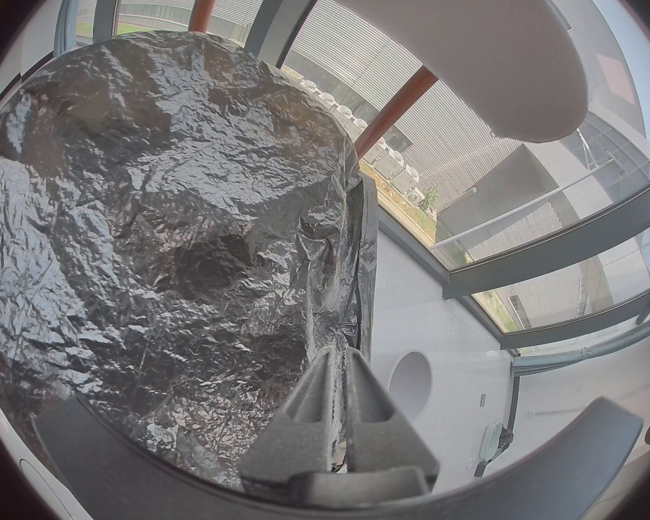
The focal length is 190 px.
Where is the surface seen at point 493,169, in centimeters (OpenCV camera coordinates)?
(62.9, -33.4, 50.9)

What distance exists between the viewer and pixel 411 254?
981 mm

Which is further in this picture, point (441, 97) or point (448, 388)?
point (448, 388)

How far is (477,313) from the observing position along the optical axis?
48.52 inches

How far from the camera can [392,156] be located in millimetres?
648

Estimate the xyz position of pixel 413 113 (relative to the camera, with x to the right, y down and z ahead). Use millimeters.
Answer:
(290, -484, 484)

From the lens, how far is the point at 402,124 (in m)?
0.53

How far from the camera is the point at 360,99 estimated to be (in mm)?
506

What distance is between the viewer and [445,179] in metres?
0.64

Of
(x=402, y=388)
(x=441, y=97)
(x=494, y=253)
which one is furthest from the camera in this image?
(x=494, y=253)

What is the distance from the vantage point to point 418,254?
97.2 centimetres

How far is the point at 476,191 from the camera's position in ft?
2.02

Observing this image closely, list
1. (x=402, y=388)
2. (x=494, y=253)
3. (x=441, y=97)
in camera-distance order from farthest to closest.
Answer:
(x=494, y=253) > (x=402, y=388) > (x=441, y=97)

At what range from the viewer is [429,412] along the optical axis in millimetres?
757

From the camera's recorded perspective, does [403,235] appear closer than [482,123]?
No

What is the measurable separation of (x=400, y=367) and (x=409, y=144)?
2.616ft

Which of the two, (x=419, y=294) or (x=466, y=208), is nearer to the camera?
(x=466, y=208)

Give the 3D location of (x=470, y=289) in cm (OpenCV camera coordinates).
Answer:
(83.4, 17.6, 91.2)

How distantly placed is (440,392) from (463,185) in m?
1.09

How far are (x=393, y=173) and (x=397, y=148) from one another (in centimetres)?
11.3

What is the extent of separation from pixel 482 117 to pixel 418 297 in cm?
85.9

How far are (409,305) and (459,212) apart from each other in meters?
0.51

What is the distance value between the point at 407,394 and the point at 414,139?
2.879 ft
